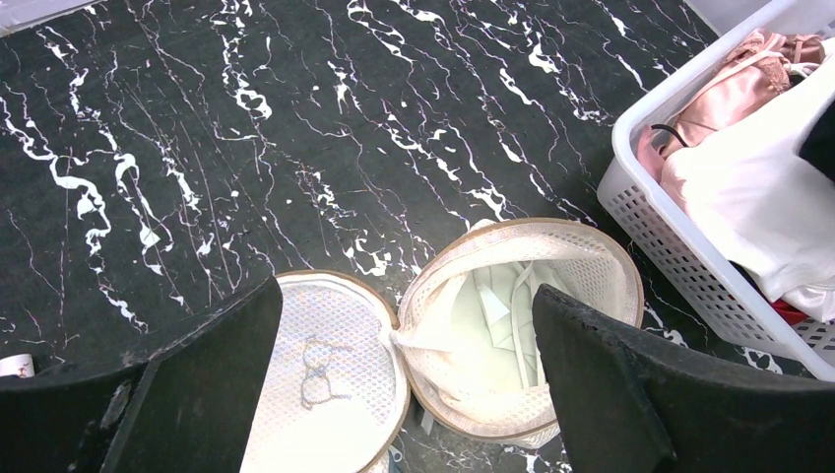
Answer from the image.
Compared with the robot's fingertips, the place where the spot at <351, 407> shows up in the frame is lower.
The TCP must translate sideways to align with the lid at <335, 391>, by 5.6 cm left.
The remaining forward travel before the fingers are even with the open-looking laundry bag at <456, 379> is 3.3 cm.
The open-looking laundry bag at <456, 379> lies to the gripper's right.
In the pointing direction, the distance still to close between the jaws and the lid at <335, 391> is 3.9 cm.
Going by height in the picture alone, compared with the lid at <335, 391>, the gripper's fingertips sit higher.
